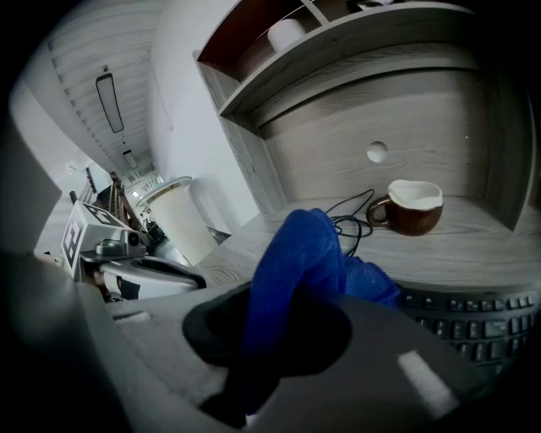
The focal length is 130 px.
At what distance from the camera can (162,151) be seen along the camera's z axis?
154.3cm

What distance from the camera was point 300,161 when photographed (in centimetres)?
36.7

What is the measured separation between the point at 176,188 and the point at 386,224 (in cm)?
106.0

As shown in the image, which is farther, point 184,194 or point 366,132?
point 184,194

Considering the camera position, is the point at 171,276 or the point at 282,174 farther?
the point at 282,174

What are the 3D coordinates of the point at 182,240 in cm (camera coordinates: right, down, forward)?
(-67.6, 17.9, 84.4)

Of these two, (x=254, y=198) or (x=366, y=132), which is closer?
(x=366, y=132)

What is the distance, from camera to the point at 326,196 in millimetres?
379

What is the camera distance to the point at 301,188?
419 mm

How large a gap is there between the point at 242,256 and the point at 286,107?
39.7cm

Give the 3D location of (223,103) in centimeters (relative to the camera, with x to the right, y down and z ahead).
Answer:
(-13.4, -31.9, 27.6)

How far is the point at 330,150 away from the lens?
298 millimetres

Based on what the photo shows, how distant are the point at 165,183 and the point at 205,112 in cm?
48.8

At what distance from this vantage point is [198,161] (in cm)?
90.9

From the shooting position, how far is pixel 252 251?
0.28 meters

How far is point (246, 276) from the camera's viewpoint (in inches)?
8.56

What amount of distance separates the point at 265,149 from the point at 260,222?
0.25m
